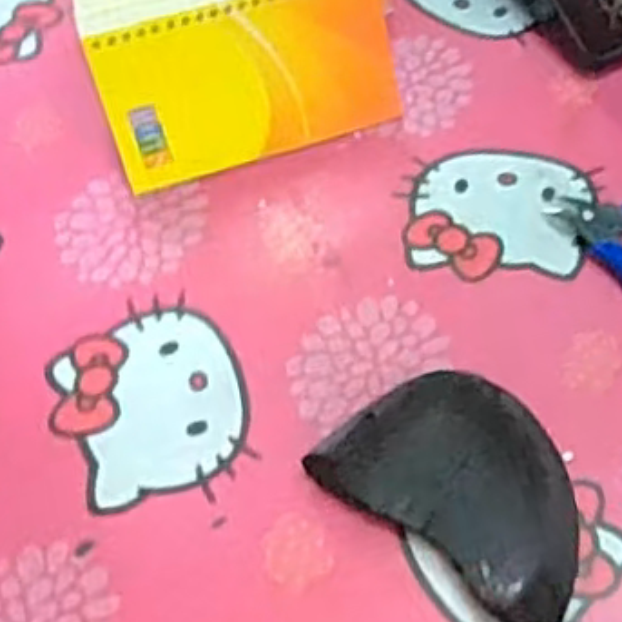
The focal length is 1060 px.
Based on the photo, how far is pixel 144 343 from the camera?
1.516 ft

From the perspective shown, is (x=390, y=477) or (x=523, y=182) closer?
(x=390, y=477)

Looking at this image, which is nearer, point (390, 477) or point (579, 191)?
point (390, 477)

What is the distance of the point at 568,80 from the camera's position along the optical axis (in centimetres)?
51.0

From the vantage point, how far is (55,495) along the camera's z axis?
433 millimetres

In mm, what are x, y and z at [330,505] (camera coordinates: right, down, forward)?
(9, 74, 423)

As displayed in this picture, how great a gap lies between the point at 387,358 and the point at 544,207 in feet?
0.338

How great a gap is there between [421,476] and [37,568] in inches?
5.77

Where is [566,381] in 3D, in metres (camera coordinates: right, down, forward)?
(0.106, 0.029, 0.436)

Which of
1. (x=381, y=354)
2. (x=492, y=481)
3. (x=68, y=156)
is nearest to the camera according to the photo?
(x=492, y=481)

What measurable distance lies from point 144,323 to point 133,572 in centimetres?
10.3

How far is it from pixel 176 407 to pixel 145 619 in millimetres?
82

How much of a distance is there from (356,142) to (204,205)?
0.077 meters

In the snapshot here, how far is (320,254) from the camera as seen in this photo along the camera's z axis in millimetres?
473

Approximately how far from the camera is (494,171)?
0.487 meters

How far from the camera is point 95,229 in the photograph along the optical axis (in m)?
0.491

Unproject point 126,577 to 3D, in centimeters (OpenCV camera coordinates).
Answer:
(-6.7, 9.7, 41.7)

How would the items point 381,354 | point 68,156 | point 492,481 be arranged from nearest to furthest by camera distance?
1. point 492,481
2. point 381,354
3. point 68,156

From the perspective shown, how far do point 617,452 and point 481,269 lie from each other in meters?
0.098

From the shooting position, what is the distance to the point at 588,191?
477mm

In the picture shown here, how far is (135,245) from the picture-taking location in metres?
0.485

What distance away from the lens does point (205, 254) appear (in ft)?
1.572

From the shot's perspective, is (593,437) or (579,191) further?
(579,191)
